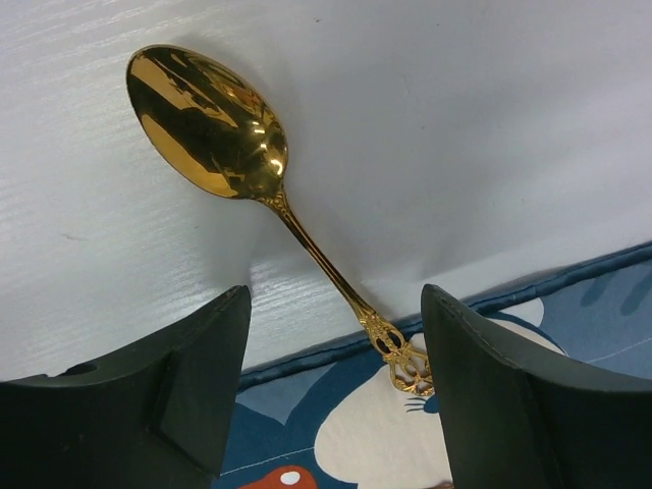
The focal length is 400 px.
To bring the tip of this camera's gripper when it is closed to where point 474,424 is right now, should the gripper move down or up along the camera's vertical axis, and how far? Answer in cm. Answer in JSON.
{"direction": "down", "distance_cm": 2.3}

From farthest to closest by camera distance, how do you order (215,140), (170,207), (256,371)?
1. (256,371)
2. (170,207)
3. (215,140)

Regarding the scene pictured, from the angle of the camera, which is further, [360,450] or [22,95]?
[360,450]

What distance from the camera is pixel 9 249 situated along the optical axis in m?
0.14

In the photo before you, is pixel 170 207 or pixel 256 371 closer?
pixel 170 207

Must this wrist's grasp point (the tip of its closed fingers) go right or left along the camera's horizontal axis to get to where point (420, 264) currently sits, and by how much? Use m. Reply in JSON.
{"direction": "right", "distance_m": 0.033}

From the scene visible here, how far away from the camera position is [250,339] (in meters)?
0.16

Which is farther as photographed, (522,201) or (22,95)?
(522,201)

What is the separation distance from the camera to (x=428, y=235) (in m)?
0.15

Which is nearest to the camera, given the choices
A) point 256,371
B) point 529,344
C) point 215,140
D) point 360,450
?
point 529,344

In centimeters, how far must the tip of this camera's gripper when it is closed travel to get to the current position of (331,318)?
1.5

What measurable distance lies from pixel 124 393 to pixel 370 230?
0.326 feet

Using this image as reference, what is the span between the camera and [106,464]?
0.205 ft

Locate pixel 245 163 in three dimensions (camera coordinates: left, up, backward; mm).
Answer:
(26, 24, -119)

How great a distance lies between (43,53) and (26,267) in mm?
72

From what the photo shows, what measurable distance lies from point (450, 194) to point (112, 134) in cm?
11.4

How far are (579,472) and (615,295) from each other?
0.14m

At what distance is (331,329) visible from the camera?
162mm

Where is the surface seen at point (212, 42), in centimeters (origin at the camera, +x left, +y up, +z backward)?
(3.5, 6.0, -11.6)

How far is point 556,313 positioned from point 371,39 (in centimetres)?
13.4

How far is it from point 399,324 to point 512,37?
110 mm

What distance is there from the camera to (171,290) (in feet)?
0.48

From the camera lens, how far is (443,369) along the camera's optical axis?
0.12m

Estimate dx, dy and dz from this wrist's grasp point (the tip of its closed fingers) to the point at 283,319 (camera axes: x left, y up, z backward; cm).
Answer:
(2.0, -1.0, -0.9)

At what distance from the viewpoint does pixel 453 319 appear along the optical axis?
0.11 m

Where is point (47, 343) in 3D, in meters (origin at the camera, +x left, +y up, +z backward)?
(0.110, -0.038, -0.152)

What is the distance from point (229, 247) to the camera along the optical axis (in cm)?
14.3
